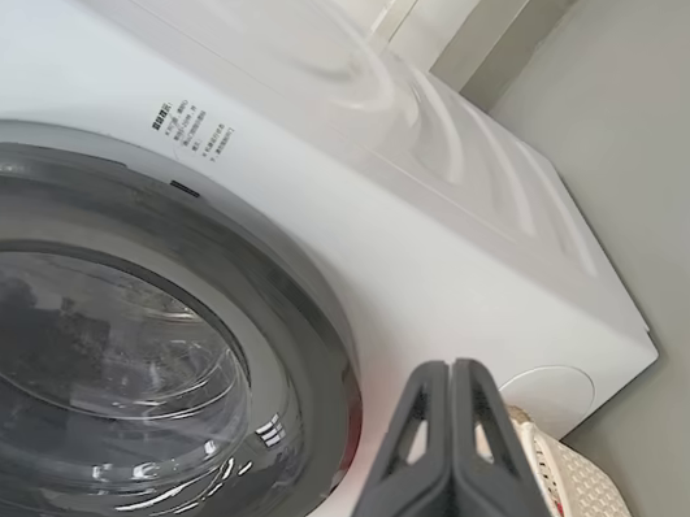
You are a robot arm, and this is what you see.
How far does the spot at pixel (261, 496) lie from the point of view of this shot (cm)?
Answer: 62.4
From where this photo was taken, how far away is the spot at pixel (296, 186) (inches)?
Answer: 18.8
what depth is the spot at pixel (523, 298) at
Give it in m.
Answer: 0.535
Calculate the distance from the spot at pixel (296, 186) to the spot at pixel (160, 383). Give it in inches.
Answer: 11.2
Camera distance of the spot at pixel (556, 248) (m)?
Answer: 0.610
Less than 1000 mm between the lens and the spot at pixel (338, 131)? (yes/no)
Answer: yes
